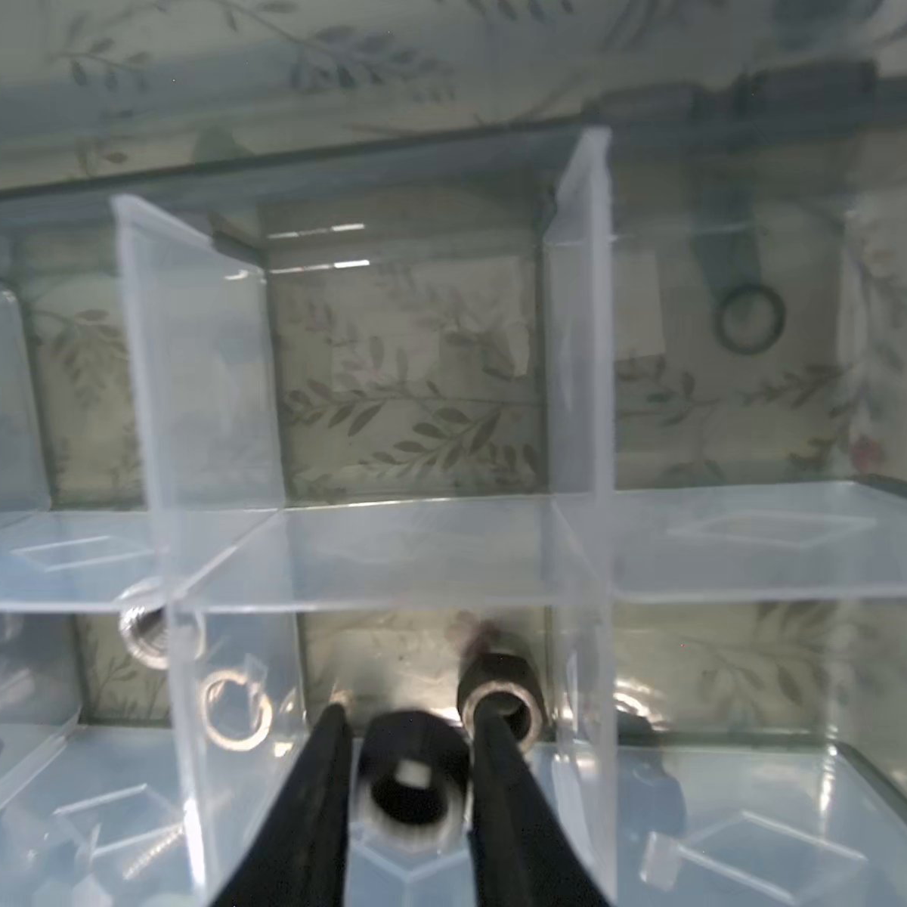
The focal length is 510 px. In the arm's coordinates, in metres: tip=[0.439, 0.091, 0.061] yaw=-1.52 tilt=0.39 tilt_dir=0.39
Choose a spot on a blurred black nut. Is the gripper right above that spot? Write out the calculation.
Blurred black nut: at (411, 784)
Where the gripper would land: (406, 723)
Gap right in the image ≈ 0.002 m
Gap up in the image ≈ -0.009 m
Image right, in the arm's axes = (cos(yaw), sin(yaw)) = (cos(-1.52), sin(-1.52)) = (0.051, -0.999)
Image up, in the arm's axes = (-sin(yaw), cos(yaw)) = (0.999, 0.051)
Move = gap right × image right + gap up × image up = 0.002 × (0.051, -0.999) + (-0.009) × (0.999, 0.051) = (-0.009, -0.002) m
Goal = tip + move = (0.439, 0.091) + (-0.009, -0.002) = (0.430, 0.089) m
Length of the move = √((-0.009)² + (-0.002)²) = 0.009 m
Lined up (within 0.02 m)? 0.009 < 0.02, so yes
